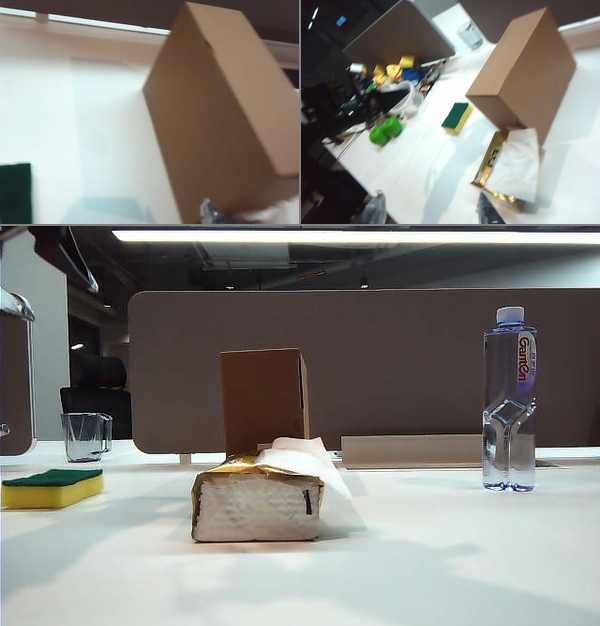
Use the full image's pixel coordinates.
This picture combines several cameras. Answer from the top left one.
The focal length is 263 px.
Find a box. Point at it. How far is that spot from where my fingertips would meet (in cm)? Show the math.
Where the fingertips would meet: at (99, 212), depth ≈ 9.5 cm
Box: at (225, 117), depth ≈ 26.9 cm
Ahead = object depth − fingertip depth = 26.9 − 9.5 = 17.4 cm
Right of the fingertips ≈ 11.1 cm
Down from the fingertips ≈ -2.7 cm
Straight-line distance = √(ahead² + right² + down²) = √(17.4² + 11.1² + (-2.7)²) = 20.8 cm
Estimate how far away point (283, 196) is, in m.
0.272
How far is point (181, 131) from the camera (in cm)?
34.6
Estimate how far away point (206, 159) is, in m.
0.295
